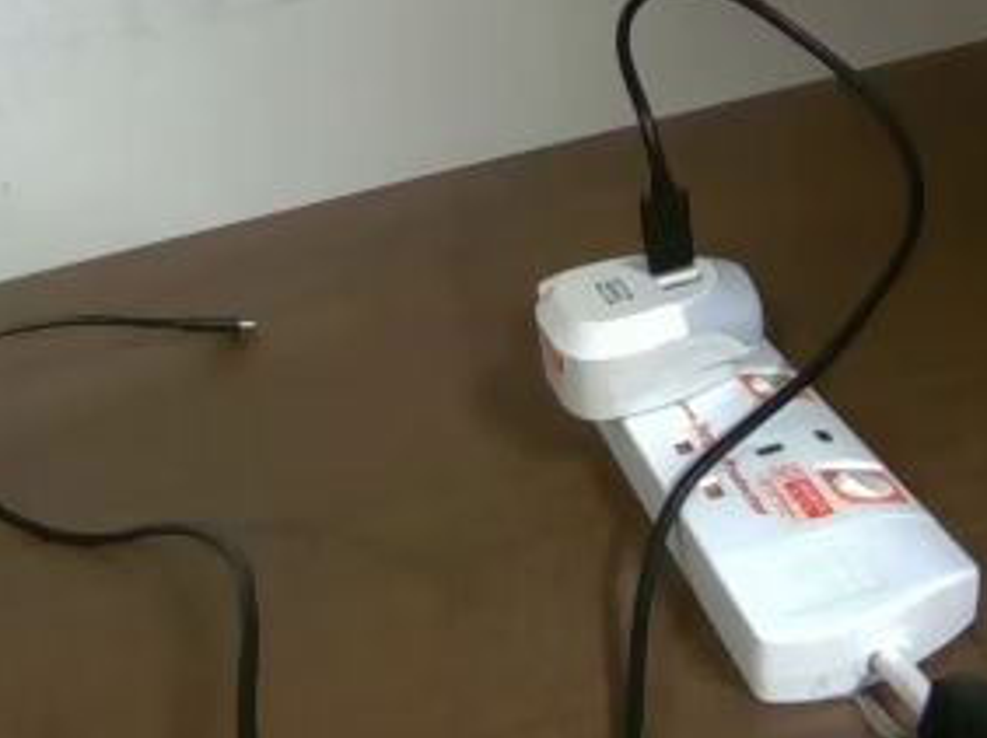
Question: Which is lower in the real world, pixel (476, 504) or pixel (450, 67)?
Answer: pixel (476, 504)

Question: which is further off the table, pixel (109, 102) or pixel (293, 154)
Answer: pixel (109, 102)

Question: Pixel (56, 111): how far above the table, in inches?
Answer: 3.4

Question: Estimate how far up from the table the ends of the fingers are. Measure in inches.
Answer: 6.8

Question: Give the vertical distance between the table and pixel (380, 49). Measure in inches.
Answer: 3.0

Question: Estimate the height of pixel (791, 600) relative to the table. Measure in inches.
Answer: 1.0

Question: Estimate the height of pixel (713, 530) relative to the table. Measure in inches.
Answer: 1.0

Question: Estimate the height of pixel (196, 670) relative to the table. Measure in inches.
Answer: 0.0

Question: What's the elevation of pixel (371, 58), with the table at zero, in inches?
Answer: 2.9

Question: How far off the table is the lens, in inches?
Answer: 9.8

